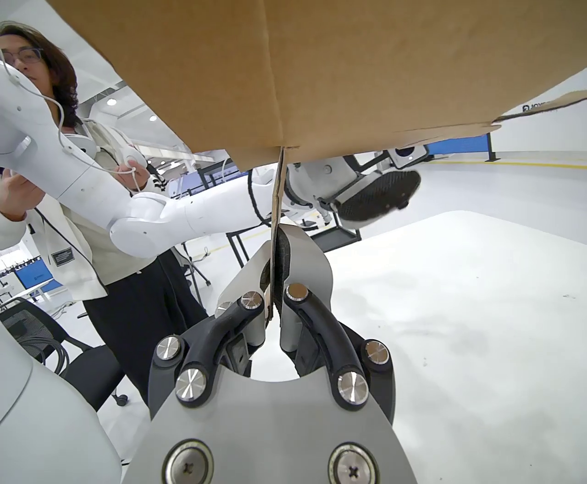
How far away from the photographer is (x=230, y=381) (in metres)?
0.061

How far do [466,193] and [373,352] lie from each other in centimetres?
284.6

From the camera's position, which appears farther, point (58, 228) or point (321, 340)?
point (58, 228)

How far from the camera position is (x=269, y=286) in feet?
0.358

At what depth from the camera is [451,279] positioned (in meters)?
0.368

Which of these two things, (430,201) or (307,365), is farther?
(430,201)

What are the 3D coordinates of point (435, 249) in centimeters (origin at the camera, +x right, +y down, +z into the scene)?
(32.7, 2.6, 46.1)

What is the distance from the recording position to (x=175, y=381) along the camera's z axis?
6.4 centimetres

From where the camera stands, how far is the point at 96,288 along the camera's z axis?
546 millimetres

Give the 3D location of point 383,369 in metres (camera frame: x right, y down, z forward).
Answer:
(0.030, 0.040, 0.065)

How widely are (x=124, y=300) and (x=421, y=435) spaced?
0.733m

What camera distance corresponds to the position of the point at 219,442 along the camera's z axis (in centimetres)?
4.8

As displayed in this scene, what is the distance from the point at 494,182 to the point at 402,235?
257.5 centimetres

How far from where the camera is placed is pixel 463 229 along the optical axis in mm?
487

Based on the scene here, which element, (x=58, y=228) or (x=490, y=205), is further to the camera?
(x=490, y=205)

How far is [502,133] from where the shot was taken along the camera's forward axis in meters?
2.428

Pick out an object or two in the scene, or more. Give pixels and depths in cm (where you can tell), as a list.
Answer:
- carton (367,68)
- table (458,298): 32.9 cm

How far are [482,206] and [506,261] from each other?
80.33 inches
